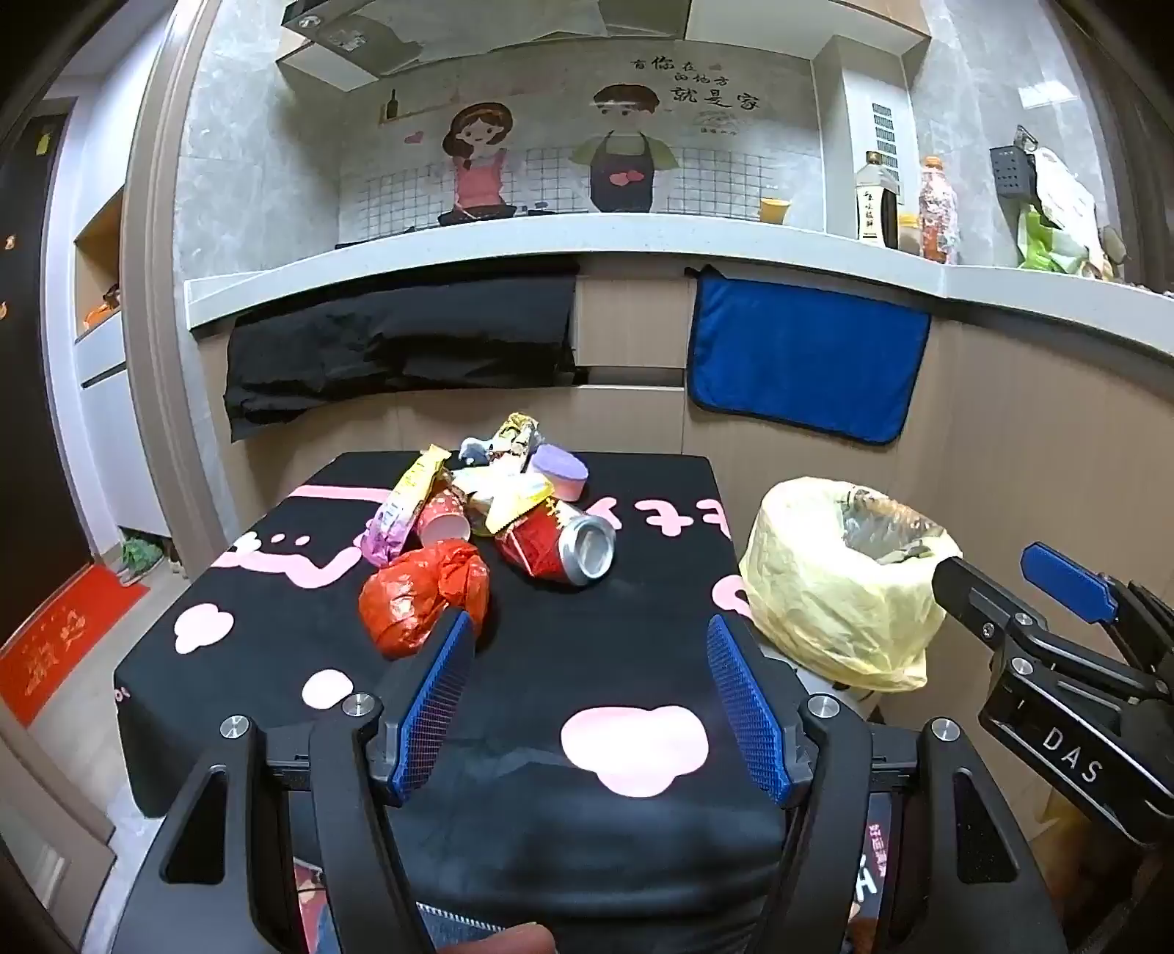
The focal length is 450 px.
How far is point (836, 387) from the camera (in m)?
0.558
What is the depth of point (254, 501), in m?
0.760
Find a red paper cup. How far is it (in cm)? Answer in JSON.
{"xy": [442, 518], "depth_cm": 39.6}
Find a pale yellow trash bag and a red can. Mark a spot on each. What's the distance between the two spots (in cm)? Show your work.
Pale yellow trash bag: pixel (837, 564), depth ~ 36.0 cm
Red can: pixel (556, 541), depth ~ 36.0 cm
Difference in the image plane ~ 25.1 cm
Depth difference = 36.0 - 36.0 = 0.0 cm
Straight-line distance = sqrt(difference in the image plane**2 + depth difference**2) = sqrt(25.1**2 + 0.0**2) = 25.1 cm
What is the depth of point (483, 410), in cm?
63.7
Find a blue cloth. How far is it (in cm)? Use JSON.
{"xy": [833, 362], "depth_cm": 54.4}
